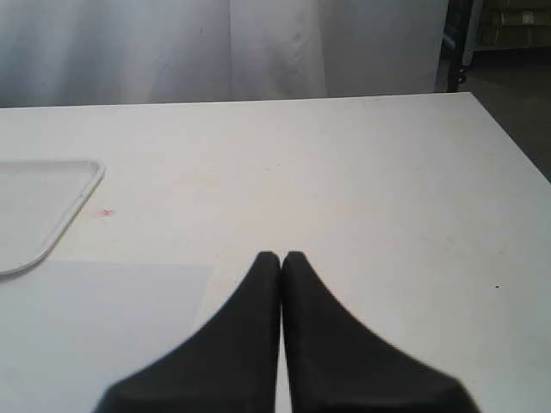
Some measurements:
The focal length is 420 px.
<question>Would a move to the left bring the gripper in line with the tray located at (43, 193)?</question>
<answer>yep</answer>
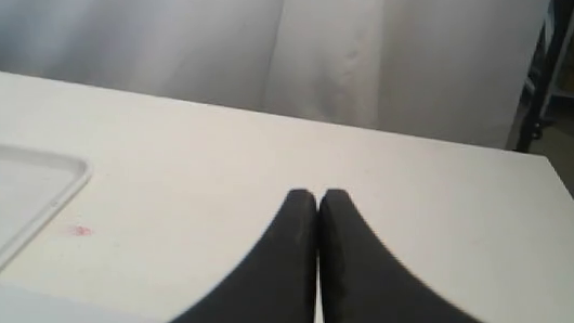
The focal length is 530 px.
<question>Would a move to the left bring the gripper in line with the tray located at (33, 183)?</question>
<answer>yep</answer>
